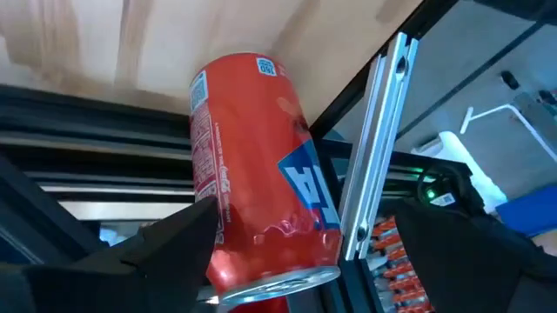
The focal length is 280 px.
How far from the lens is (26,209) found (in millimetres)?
124

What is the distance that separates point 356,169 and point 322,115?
0.058 metres

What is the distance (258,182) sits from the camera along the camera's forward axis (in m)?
0.118

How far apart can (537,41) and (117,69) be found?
1.993m

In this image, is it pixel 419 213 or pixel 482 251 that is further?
pixel 419 213

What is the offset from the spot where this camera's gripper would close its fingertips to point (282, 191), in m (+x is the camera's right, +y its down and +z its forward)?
(-0.010, -0.005, 0.008)

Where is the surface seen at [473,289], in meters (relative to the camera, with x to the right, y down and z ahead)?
(0.047, 0.032, 0.067)

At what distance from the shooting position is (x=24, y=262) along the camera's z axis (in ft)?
0.386

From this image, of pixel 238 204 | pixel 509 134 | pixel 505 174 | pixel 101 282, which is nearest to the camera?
pixel 101 282

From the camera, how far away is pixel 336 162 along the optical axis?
0.230 meters

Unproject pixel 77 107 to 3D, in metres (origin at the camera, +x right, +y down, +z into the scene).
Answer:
(-0.118, -0.030, 0.162)

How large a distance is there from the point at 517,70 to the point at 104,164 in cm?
212.4

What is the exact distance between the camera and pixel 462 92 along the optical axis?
1700mm

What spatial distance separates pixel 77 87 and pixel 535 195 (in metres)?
3.248

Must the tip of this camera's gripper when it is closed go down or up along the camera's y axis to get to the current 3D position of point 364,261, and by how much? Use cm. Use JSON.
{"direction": "down", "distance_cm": 5.3}

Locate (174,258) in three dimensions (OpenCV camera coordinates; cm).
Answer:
(-2.8, 2.6, 7.3)

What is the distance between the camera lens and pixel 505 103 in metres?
1.885

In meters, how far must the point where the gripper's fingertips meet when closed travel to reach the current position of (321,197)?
0.018

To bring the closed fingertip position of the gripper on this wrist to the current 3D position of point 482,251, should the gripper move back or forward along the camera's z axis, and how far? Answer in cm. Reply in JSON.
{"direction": "back", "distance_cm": 4.5}

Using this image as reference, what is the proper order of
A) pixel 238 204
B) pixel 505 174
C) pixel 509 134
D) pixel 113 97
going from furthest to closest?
pixel 505 174
pixel 509 134
pixel 113 97
pixel 238 204

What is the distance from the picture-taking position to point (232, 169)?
122 millimetres

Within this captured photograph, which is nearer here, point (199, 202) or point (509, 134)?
point (199, 202)

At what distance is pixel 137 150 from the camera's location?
0.192 m

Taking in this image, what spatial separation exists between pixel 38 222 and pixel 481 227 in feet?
0.559

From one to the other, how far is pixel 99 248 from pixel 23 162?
0.094 metres

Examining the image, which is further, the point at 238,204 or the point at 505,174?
the point at 505,174

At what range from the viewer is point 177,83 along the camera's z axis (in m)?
0.171
